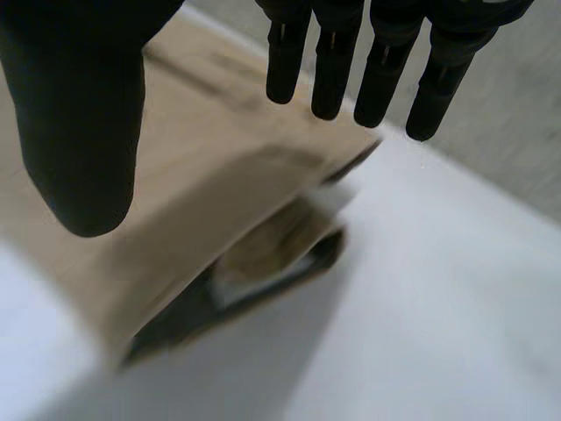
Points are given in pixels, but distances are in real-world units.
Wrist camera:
the spot at pixel (364, 405) ↔ the spot at pixel (479, 334) distance	12.2 cm.
the spot at pixel (411, 151) depth estimate	51.5 cm.
the spot at pixel (364, 405) camera range	16.7 cm.
estimated 3D distance, the spot at pixel (411, 151) to the spot at pixel (517, 82)	17.8 cm.
lens-to-spot at pixel (517, 82) distance	49.6 cm.
more distant: the spot at pixel (519, 267) or the spot at pixel (479, 334)	The spot at pixel (519, 267).
